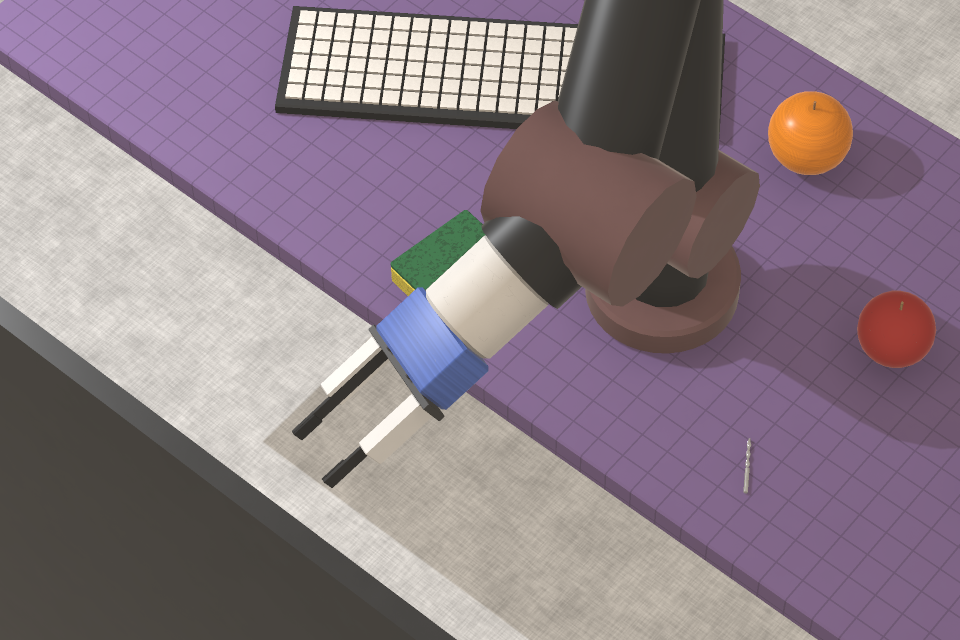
Distance from camera: which is greater, the spot at pixel (x=225, y=366) or the spot at pixel (x=703, y=251)? the spot at pixel (x=225, y=366)
Camera distance of the spot at pixel (x=318, y=81)? No need to be exact. 2.5 m
Please tell me the depth of the spot at pixel (x=729, y=253) as seen from the camera. No need to be exact. 2.4 m
what depth is the spot at pixel (x=322, y=22) at
No need to be exact. 2.6 m
How far is it from the spot at pixel (x=322, y=22) over to the spot at pixel (x=729, y=253)? No need to be exact. 0.5 m
